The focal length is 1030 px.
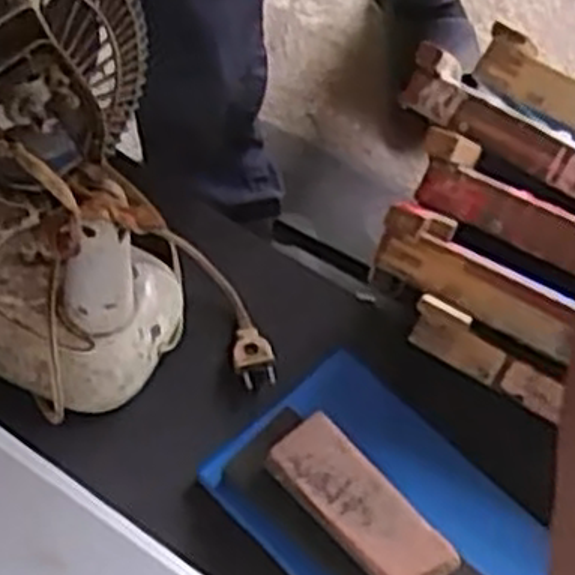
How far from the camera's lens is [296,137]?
124.7 centimetres

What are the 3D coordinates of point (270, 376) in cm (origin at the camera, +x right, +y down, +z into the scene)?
(-1.3, 6.6, 76.9)

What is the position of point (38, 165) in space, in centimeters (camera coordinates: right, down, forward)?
(-14.2, -7.0, 57.9)

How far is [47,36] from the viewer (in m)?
0.562

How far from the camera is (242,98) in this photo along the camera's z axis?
34.90 inches

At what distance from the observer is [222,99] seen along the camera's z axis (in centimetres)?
83.3

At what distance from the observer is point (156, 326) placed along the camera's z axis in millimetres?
758

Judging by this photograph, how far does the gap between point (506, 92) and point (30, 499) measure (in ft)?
1.771

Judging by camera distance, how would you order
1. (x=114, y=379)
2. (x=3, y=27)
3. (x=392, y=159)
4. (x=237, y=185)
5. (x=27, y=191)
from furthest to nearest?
1. (x=392, y=159)
2. (x=237, y=185)
3. (x=114, y=379)
4. (x=27, y=191)
5. (x=3, y=27)

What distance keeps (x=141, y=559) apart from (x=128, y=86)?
28.7 centimetres

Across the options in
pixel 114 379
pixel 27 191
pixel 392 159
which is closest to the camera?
pixel 27 191

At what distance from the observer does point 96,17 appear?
58.5 centimetres

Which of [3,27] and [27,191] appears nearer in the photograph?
[3,27]

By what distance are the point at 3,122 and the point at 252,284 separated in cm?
28.4

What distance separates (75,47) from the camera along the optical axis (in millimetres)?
576

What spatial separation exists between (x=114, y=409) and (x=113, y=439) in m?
0.023

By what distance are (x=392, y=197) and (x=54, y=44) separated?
69.2 centimetres

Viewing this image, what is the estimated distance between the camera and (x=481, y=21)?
1350 millimetres

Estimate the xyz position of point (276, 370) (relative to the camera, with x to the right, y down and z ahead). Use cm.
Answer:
(-0.8, 6.2, 77.1)

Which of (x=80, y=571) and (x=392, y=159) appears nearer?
(x=80, y=571)

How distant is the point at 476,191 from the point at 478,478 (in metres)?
0.211

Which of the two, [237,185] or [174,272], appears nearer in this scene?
[174,272]

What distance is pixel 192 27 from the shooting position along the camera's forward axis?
745mm
